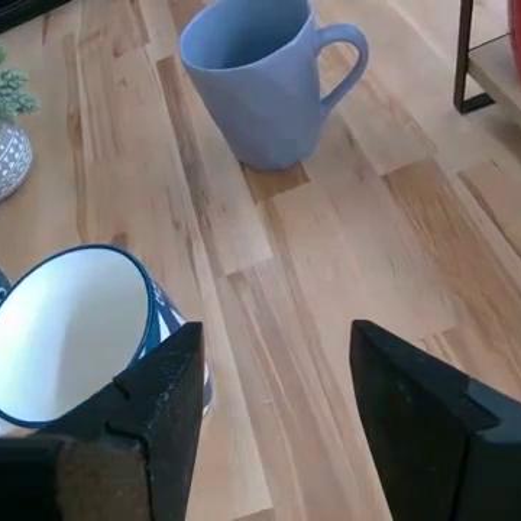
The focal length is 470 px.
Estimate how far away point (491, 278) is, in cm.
26.6
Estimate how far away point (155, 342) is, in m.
0.191
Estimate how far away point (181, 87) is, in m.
0.447
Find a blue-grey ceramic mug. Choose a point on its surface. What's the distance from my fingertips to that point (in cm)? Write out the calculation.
Where the fingertips would meet: at (281, 341), depth ~ 10.9 cm
Blue-grey ceramic mug: at (251, 42), depth ~ 34.0 cm
Forward = object depth - fingertip depth = 34.0 - 10.9 = 23.1 cm
Right of the fingertips ~ 0.0 cm
Down from the fingertips ~ -17.7 cm
Distance = sqrt(forward**2 + right**2 + down**2) = sqrt(23.1**2 + 0.0**2 + (-17.7)**2) = 29.1 cm
